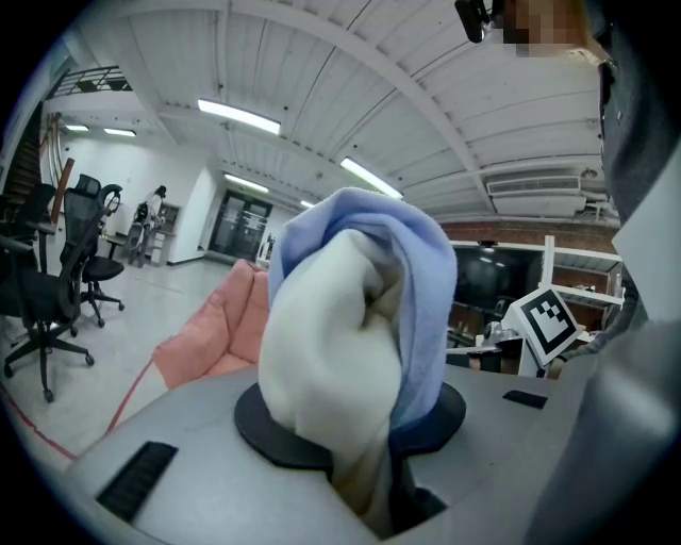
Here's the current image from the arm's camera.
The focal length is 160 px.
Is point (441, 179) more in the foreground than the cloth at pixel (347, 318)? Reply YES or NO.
NO
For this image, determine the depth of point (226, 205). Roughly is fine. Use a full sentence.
Point (226, 205) is at a depth of 3.6 meters.
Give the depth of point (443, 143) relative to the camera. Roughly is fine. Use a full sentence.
Along the camera's viewing axis, point (443, 143) is 1.5 meters out.
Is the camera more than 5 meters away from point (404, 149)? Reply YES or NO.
NO
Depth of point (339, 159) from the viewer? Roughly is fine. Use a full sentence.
The distance from the camera to point (339, 159) comes out to 2.6 meters.
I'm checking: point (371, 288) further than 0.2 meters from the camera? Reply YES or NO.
NO
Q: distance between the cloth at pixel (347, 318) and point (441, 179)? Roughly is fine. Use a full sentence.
A straight line from the cloth at pixel (347, 318) to point (441, 179) would be 3.0 meters long.
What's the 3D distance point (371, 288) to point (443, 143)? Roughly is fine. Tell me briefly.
Straight-line distance, point (371, 288) to point (443, 143): 2.5 meters.
